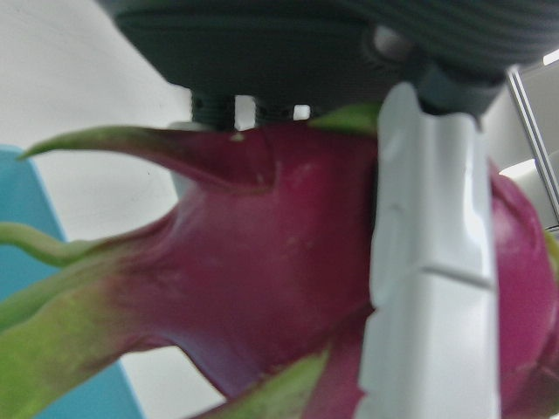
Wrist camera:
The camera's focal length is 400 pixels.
The surface at (397, 229) and the surface at (399, 388): distance?
a) 10.1 cm
b) 2.7 cm
c) 5.2 cm
d) 19.7 cm
b
Is the surface at (527, 205) more in the foreground than the surface at (397, 229)?
a) Yes
b) No
b
Give the depth of the surface at (180, 291) relative to the camera.
a) 10.8 cm
b) 22.4 cm
a
What depth does the camera see the surface at (331, 110) at?
a) 10.0 cm
b) 2.3 cm
c) 1.1 cm
d) 4.8 cm
a
Roughly how far is the surface at (331, 110) from the surface at (527, 205) in the actual scene?
a) 5.3 cm
b) 11.2 cm
a
The surface at (402, 146) closer than 4 cm to the lens?
a) No
b) Yes
a
Find the distance between the surface at (505, 328) and the camera.
a) 9.6 cm
b) 18.2 cm
a
Could you estimate how far the surface at (399, 388) is from the camera?
a) 3.0 cm
b) 6.5 cm
b
